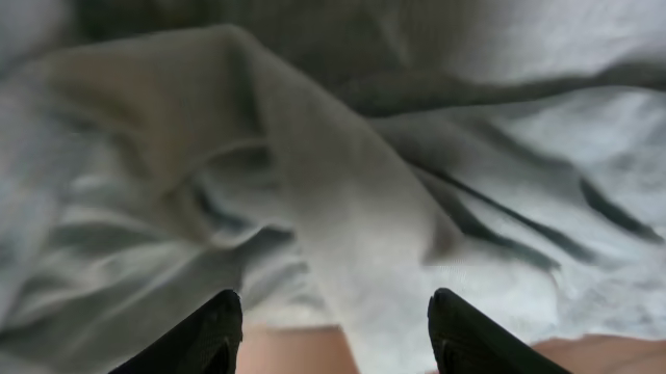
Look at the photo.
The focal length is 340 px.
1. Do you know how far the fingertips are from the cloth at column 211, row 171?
5.0 cm.
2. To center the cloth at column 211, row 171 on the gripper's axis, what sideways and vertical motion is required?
Left 3.3 cm; up 3.5 cm.
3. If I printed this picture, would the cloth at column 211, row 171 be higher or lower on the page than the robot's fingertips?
Higher.
